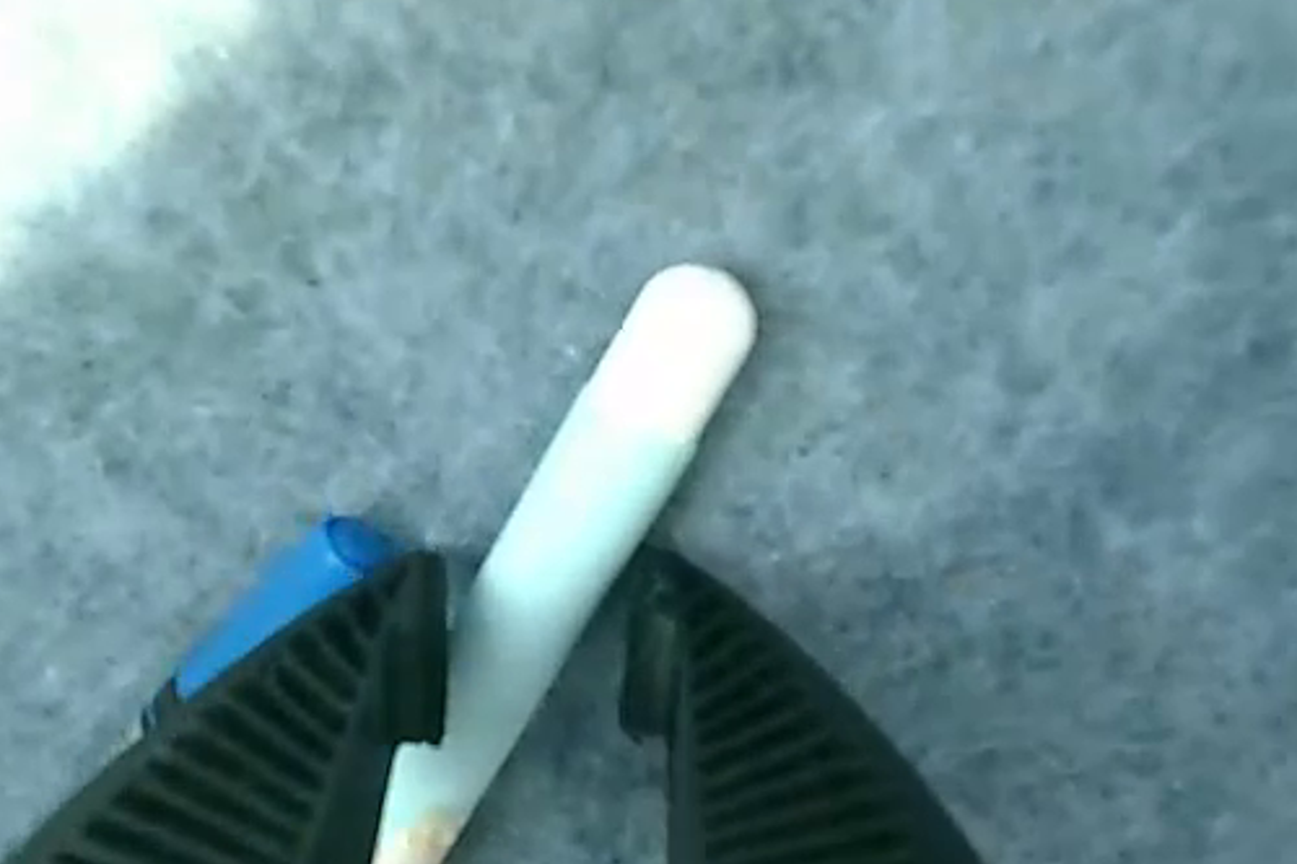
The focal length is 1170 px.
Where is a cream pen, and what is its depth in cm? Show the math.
Location: (616, 424)
Opposite edges: (469, 593), (568, 649)
Size in the image = √((568 − 469)² + (649 − 593)²) = 114 px
Actual size ≈ 1.1 cm
Distance = focal length × actual size ÷ size in the image = 1170 × 1.1 ÷ 114 = 11.3 cm
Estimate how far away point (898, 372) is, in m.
0.11
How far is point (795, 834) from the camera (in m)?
0.09
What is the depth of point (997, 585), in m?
0.12
